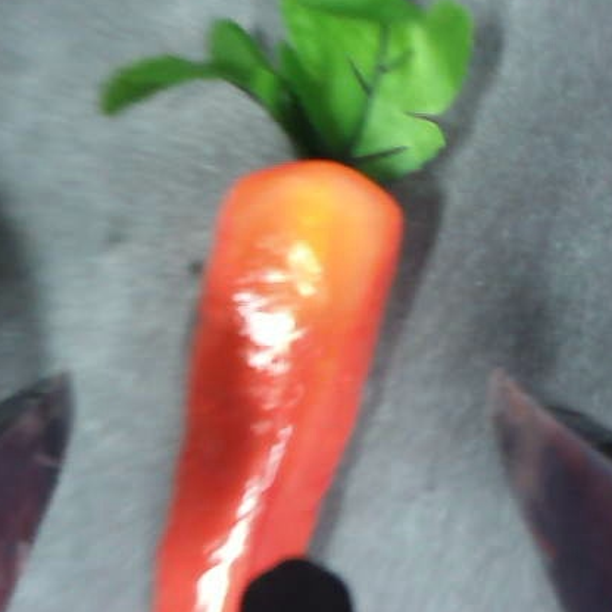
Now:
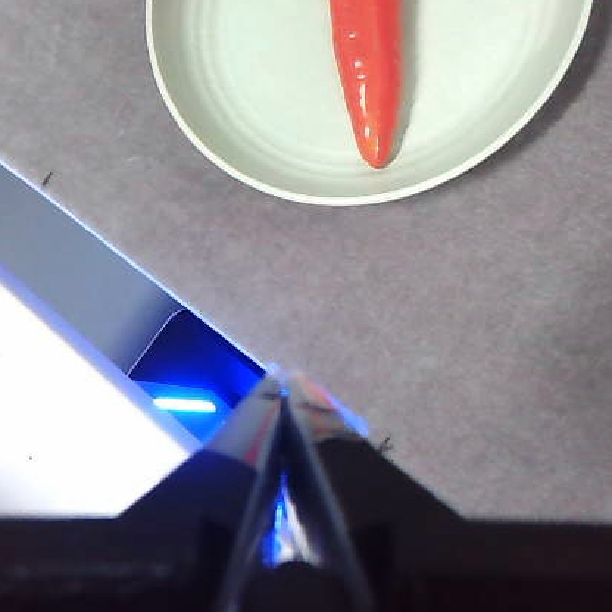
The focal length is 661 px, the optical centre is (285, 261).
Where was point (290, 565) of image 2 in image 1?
on the gripper
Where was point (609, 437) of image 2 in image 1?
out of view
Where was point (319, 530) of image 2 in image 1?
on the gripper
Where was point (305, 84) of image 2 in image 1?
out of view
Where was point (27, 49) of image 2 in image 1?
out of view
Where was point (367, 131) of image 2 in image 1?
out of view
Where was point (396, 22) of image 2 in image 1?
out of view
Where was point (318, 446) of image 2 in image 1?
on the gripper
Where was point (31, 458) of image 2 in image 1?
out of view
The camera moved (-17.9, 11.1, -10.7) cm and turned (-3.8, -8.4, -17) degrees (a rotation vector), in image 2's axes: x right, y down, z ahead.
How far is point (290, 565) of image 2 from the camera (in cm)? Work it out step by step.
Match in image 1: it moves with the camera, so can't triangulate
Estimated depth ≈ 6.5 cm
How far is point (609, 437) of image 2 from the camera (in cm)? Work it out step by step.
Match in image 1: out of view, so can't triangulate
Estimated depth ≈ 26.3 cm
